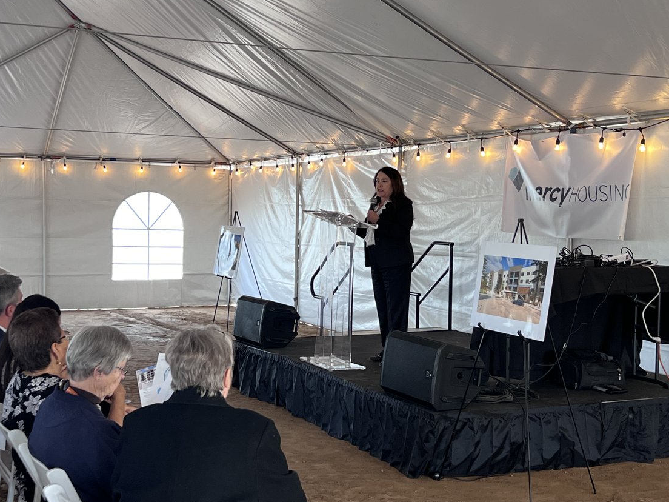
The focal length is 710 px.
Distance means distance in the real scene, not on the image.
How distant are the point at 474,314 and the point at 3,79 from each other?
6708 mm

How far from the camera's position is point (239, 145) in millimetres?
10831

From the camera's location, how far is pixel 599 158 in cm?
596

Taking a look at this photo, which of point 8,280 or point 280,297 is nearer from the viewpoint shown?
point 8,280

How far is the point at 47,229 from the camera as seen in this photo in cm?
1121

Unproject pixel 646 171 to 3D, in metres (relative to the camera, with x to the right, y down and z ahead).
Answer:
(2.50, -0.63, 5.70)

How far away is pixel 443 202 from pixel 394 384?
3.84 meters

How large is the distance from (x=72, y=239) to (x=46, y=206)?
25.9 inches

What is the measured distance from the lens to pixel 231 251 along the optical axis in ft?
32.2

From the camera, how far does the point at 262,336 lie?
19.4 ft

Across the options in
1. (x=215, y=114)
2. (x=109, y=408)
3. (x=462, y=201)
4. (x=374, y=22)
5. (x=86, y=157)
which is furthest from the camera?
(x=86, y=157)

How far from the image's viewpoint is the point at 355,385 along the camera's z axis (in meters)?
4.61

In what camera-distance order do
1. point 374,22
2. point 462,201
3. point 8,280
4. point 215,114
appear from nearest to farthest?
point 8,280
point 374,22
point 462,201
point 215,114

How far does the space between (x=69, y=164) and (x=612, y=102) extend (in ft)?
28.2

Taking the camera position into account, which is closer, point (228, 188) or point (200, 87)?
point (200, 87)

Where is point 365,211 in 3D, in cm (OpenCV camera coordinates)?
(39, -50, 898)

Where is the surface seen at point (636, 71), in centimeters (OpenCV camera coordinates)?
(207, -123, 488)

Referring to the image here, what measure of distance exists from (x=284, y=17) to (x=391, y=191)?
5.83ft

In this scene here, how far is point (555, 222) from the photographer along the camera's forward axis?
6305 millimetres

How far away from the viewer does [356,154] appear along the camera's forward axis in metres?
9.10

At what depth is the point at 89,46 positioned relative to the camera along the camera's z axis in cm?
788

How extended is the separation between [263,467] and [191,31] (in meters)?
5.61

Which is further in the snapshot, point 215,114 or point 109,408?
point 215,114
